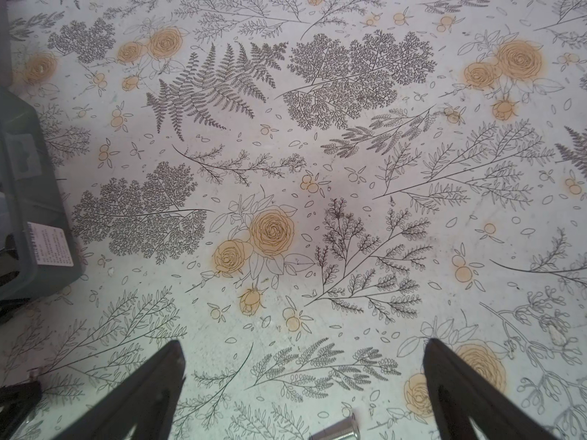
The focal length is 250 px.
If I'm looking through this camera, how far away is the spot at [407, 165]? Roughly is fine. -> 216 mm
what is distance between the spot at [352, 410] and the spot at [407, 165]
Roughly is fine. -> 188 mm
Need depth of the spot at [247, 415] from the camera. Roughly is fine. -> 188 mm
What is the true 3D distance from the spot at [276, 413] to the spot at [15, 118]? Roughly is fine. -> 330 mm
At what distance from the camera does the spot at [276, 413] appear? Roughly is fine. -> 186 mm
